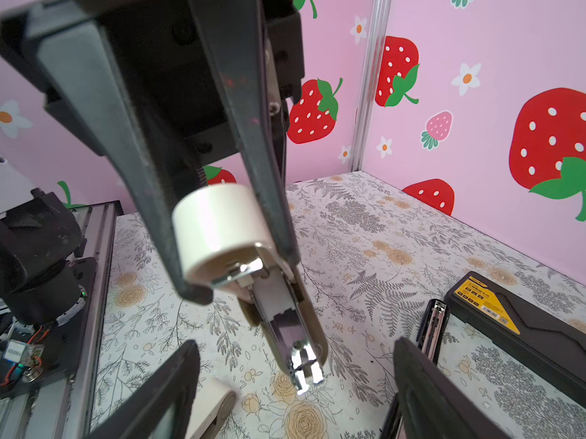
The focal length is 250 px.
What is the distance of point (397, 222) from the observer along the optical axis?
570 millimetres

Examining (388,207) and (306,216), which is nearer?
(306,216)

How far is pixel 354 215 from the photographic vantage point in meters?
0.589

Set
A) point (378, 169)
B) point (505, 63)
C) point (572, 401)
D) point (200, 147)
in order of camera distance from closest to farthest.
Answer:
point (200, 147), point (572, 401), point (505, 63), point (378, 169)

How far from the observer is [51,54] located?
2.55 inches

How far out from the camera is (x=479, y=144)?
55.1 cm

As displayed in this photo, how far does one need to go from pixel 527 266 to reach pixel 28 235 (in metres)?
0.742

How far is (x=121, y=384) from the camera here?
10.65 inches

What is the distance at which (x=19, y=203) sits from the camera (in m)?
0.253

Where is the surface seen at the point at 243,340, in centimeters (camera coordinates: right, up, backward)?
(-6.3, -14.3, -31.7)

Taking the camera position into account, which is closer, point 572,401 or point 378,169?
point 572,401

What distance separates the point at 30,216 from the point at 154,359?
0.637 feet

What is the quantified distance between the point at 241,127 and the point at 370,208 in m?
0.593

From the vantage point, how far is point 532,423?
252 mm

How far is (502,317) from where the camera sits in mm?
325

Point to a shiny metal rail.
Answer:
(288, 330)

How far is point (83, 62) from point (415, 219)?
62.4 centimetres

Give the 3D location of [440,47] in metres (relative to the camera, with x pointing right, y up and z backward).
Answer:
(0.358, 0.391, -0.579)
